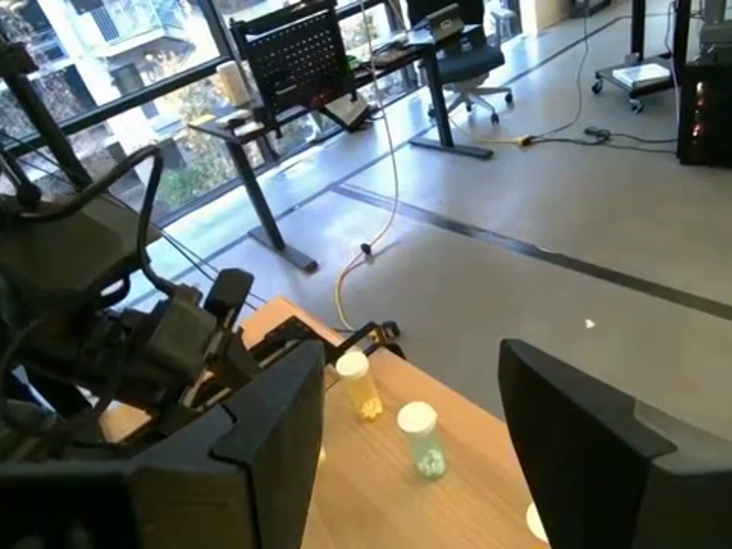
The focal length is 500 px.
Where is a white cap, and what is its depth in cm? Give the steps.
Position in the image: (415, 417)
Edges: (397, 417), (436, 417)
Span in pixels = 436 - 397 = 39 px
Real span ≈ 2.8 cm
Depth = focal length · real span / span in pixels = 500 · 2.8 / 39 = 35.9 cm
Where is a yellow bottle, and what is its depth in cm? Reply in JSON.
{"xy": [354, 363], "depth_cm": 40.8}
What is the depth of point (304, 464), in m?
0.084
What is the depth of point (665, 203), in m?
2.247
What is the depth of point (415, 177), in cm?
318.5
